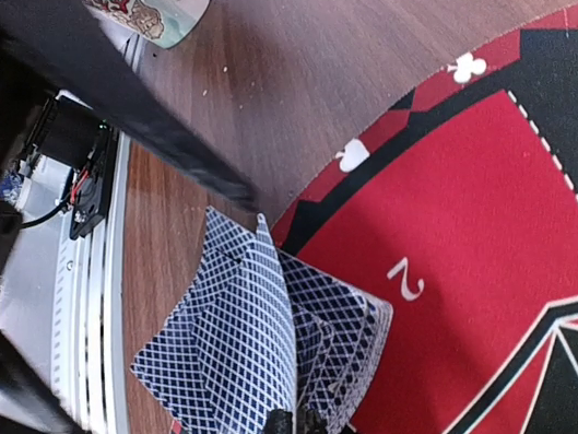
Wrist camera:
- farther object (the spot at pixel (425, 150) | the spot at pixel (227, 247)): The spot at pixel (227, 247).
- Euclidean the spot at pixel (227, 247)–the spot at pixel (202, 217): 6.0 cm.
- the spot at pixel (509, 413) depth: 8.3 cm.
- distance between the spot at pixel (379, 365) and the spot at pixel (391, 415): 1.8 cm.
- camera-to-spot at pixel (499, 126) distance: 11.3 cm.
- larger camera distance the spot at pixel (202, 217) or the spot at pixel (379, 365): The spot at pixel (202, 217).
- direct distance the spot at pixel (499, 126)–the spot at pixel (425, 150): 2.9 cm.
